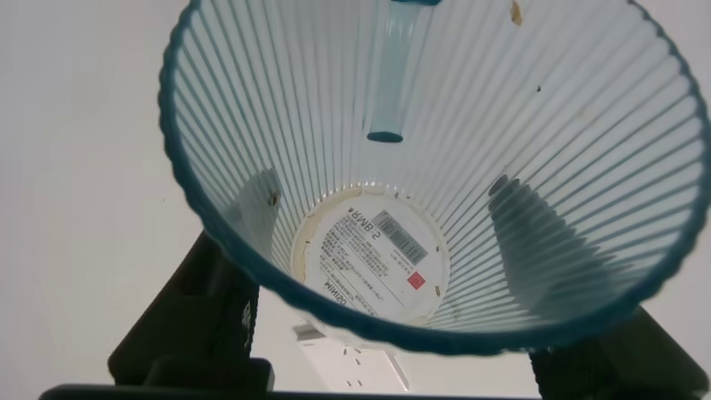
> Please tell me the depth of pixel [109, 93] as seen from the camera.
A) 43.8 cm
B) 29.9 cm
B) 29.9 cm
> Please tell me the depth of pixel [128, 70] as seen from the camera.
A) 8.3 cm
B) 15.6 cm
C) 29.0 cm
C) 29.0 cm
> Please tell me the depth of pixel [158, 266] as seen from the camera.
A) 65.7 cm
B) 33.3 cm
B) 33.3 cm
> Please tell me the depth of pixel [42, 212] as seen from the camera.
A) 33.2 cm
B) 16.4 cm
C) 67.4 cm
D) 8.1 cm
A) 33.2 cm
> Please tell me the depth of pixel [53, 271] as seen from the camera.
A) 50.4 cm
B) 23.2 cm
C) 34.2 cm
C) 34.2 cm
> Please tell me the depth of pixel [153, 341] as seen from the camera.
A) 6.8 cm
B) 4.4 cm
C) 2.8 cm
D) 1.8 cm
A) 6.8 cm
